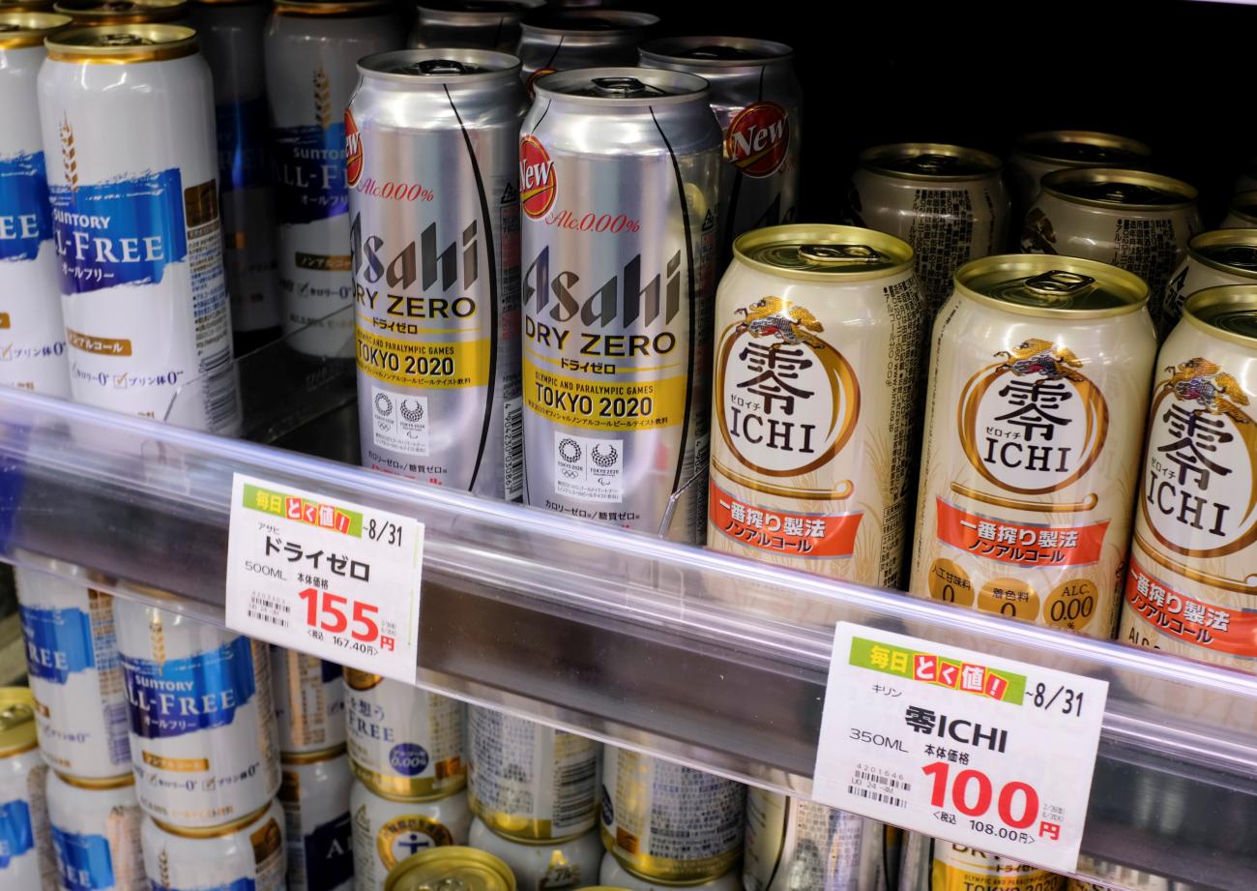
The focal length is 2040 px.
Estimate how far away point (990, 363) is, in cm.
60.1
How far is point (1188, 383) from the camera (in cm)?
58.2
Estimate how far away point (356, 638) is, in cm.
65.8
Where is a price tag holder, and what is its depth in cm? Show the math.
Pixel: (960, 745)
Endpoints: (825, 697), (1089, 787)
Size in pixels = sqrt((1089 - 825)^2 + (787 - 697)^2) = 279 px
True size ≈ 7.9 cm
Distance from the camera = focal length * true size / size in pixels = 2040 * 7.9 / 279 = 57.8 cm
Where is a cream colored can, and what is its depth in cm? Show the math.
Pixel: (1034, 439)
Endpoints: (1014, 617), (1052, 258)
Size in pixels = sqrt((1052 - 1014)^2 + (617 - 258)^2) = 361 px
True size ≈ 10.7 cm
Distance from the camera = focal length * true size / size in pixels = 2040 * 10.7 / 361 = 60.5 cm
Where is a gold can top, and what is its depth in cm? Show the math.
Pixel: (1051, 287)
Endpoints: (955, 277), (1147, 295)
Size in pixels = sqrt((1147 - 955)^2 + (295 - 277)^2) = 193 px
True size ≈ 5.9 cm
Distance from the camera = focal length * true size / size in pixels = 2040 * 5.9 / 193 = 62.4 cm
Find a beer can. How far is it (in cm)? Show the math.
Pixel: (617, 295)
Endpoints: (621, 68), (621, 525)
Size in pixels = 525 - 68 = 457 px
True size ≈ 14.8 cm
Distance from the camera = focal length * true size / size in pixels = 2040 * 14.8 / 457 = 66.1 cm
